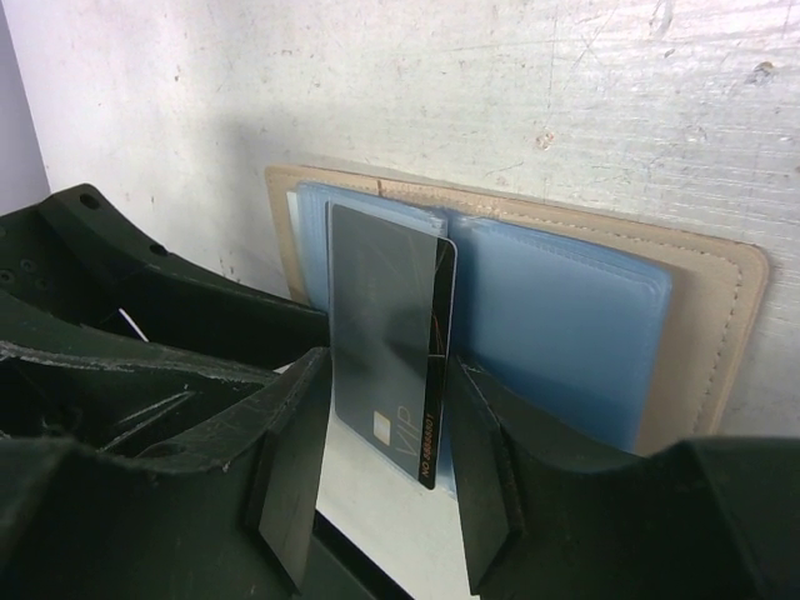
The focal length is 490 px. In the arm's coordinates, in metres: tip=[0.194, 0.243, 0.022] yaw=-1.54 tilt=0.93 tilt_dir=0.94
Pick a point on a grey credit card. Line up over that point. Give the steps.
Grey credit card: at (393, 271)
Where the gripper would land: (404, 353)
Error right in the image ≈ -0.005 m
Error up in the image ≈ 0.026 m
Image right, in the arm's axes = (cos(yaw), sin(yaw)) = (cos(-1.54), sin(-1.54)) = (0.031, -1.000)
Image up, in the arm's axes = (-sin(yaw), cos(yaw)) = (1.000, 0.031)
Move = error right × image right + error up × image up = -0.005 × (0.031, -1.000) + 0.026 × (1.000, 0.031) = (0.026, 0.006) m
New position = tip + move = (0.194, 0.243) + (0.026, 0.006) = (0.220, 0.249) m
Distance to move = √(0.026² + 0.006²) = 0.027 m
Lined up before moving (within 0.02 m)? 0.027 ≥ 0.02, so no
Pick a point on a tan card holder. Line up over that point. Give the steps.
Tan card holder: at (718, 274)
Where the gripper would land: (404, 353)
Error right in the image ≈ 0.075 m
Error up in the image ≈ 0.041 m
Image right, in the arm's axes = (cos(yaw), sin(yaw)) = (cos(-1.54), sin(-1.54)) = (0.031, -1.000)
Image up, in the arm's axes = (-sin(yaw), cos(yaw)) = (1.000, 0.031)
Move = error right × image right + error up × image up = 0.075 × (0.031, -1.000) + 0.041 × (1.000, 0.031) = (0.043, -0.074) m
New position = tip + move = (0.194, 0.243) + (0.043, -0.074) = (0.237, 0.169) m
Distance to move = √(0.043² + (-0.074)²) = 0.086 m
Lined up before moving (within 0.02 m)? 0.086 ≥ 0.02, so no
